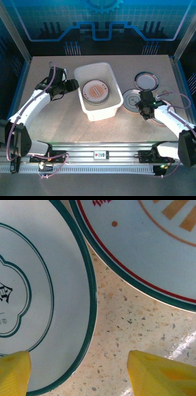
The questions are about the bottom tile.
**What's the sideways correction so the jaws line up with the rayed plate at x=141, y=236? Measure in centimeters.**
3.5 centimeters right.

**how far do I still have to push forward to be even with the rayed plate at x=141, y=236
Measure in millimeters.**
28 millimeters.

